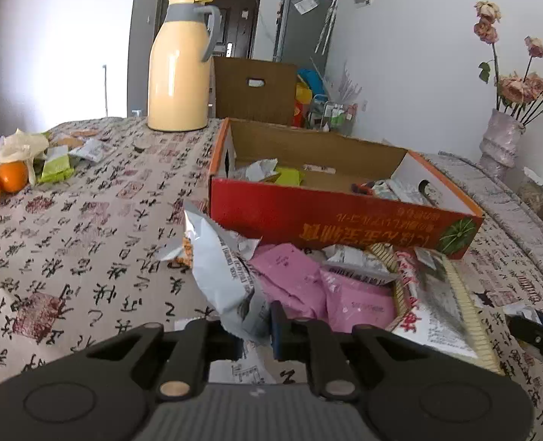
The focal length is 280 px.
yellow thermos jug pixel = (178, 70)
red cardboard box pixel = (340, 218)
the spot at pixel (222, 66) depth value = 1.051 meters
sensor-to-spot at pixel (402, 328) distance = 0.145 meters
pixel of the silver-grey snack packet = (222, 272)
